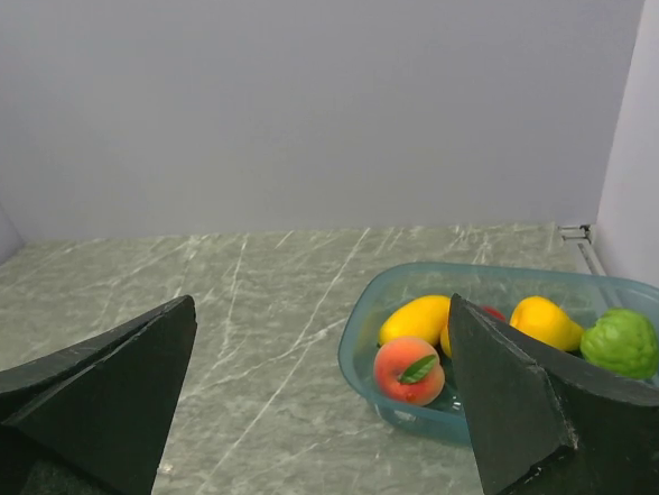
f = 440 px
Input: From the jaws, how far left or right is the yellow fruit near x=544, y=321 (cm)?
Output: 24.1cm right
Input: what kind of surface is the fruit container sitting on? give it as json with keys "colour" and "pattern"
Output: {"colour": "grey", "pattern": "marble-like with pale veins"}
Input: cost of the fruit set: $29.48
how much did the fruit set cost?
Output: the fruit set cost $29.48.
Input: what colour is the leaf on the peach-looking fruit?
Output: dark green
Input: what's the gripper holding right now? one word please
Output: nothing
Input: Which way to the green fruit near x=621, y=342 from the tool tip, left or right?
Output: Right
